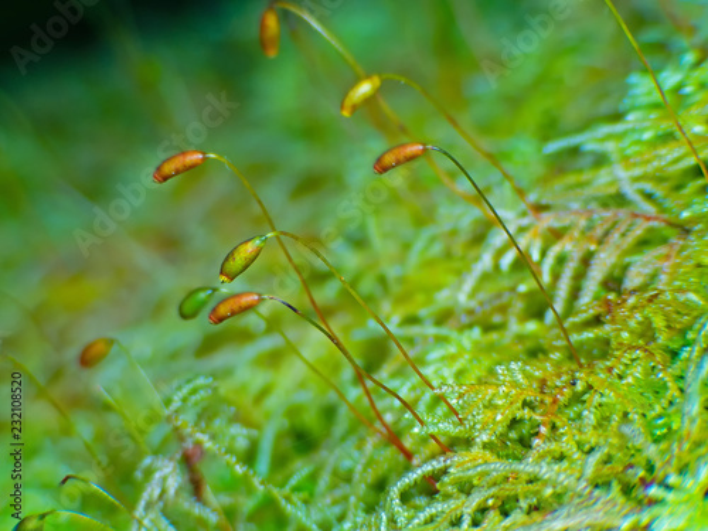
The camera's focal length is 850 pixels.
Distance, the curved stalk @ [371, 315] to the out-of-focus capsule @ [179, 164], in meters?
It's about 0.010 m.

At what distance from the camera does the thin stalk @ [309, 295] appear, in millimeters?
That's 39 mm.

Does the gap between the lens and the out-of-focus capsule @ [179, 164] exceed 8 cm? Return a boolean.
false

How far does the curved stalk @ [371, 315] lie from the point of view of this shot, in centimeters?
Maybe 3.7 cm.

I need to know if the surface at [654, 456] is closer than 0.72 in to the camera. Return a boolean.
false

